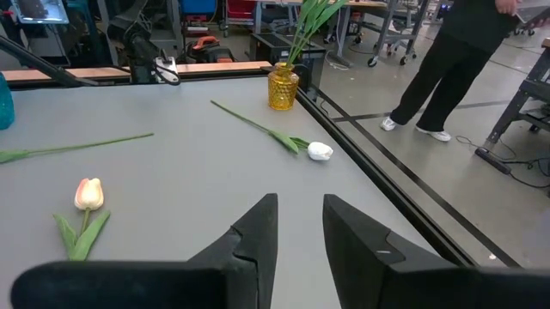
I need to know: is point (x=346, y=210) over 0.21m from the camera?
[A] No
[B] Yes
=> [A]
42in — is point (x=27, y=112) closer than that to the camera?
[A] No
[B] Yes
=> [B]
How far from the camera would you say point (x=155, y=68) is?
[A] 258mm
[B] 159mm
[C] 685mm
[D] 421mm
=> [C]
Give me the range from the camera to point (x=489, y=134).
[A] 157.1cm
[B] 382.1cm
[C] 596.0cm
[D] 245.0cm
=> [D]
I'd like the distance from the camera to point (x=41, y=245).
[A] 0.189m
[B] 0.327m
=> [B]
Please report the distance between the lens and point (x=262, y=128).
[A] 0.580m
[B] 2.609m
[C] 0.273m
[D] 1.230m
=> [A]
